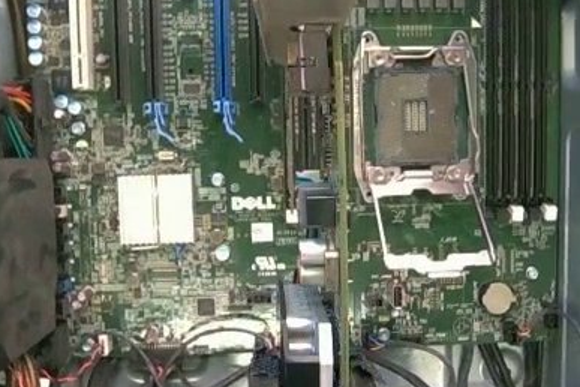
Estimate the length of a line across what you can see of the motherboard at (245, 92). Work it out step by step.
Real size ≈ 30.5 cm
Endpoints: (53, 97), (558, 86)
Size in the image = √((558 − 53)² + (97 − 86)²) = 505 px
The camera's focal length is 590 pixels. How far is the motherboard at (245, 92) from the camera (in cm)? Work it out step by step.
Depth = focal length × real size ÷ size in the image = 590 × 30.5 ÷ 505 = 35.6 cm
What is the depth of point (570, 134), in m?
0.357
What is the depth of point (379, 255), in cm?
36.6
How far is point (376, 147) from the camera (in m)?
0.360
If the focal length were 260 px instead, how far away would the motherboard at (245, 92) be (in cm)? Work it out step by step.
Depth = focal length × real size ÷ size in the image = 260 × 30.5 ÷ 505 = 15.7 cm
